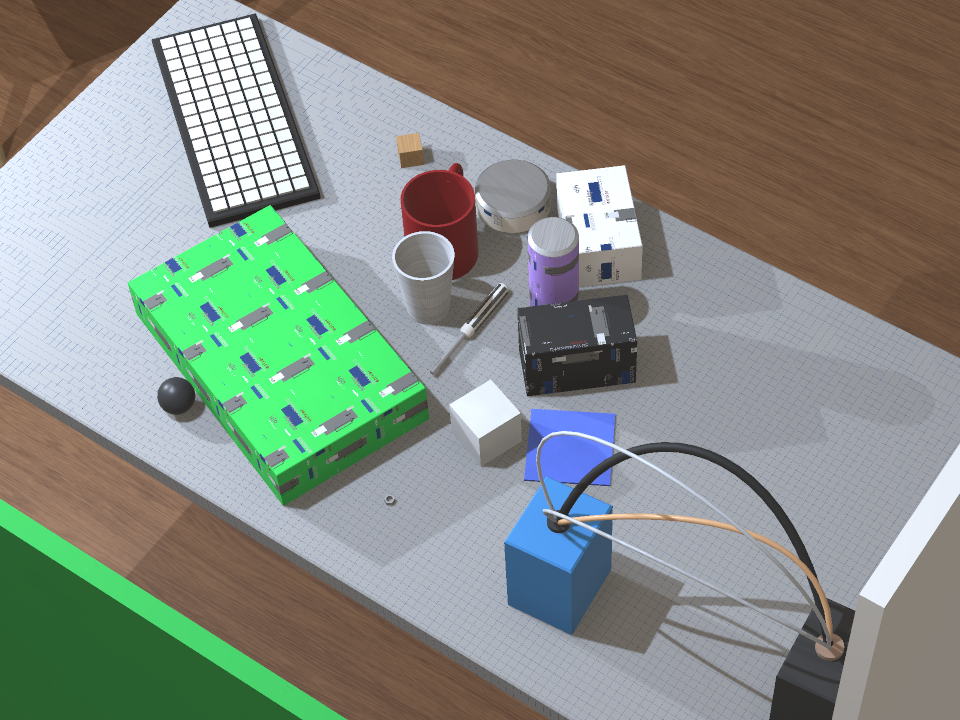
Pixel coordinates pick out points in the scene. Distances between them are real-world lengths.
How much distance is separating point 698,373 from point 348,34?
5.248 feet

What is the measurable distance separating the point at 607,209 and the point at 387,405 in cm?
34.2

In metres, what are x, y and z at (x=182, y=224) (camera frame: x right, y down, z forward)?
(-0.336, -0.153, 2.366)

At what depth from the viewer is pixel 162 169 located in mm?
2415

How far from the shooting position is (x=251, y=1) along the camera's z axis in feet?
12.117

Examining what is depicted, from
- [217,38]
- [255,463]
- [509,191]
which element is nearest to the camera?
[255,463]

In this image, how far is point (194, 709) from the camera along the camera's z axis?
1.838 meters

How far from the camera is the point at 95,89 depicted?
2493 mm

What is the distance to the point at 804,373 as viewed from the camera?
7.259ft

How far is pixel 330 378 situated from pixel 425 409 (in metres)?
0.104

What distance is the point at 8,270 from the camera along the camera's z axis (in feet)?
7.667

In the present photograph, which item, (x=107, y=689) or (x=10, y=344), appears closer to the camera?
(x=107, y=689)

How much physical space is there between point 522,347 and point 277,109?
1.552 ft

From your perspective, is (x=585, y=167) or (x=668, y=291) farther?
(x=585, y=167)

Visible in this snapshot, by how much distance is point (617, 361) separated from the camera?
7.144 feet

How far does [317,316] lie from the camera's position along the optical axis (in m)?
2.209

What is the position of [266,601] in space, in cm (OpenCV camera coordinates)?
(-30.4, 34.4, 298.8)
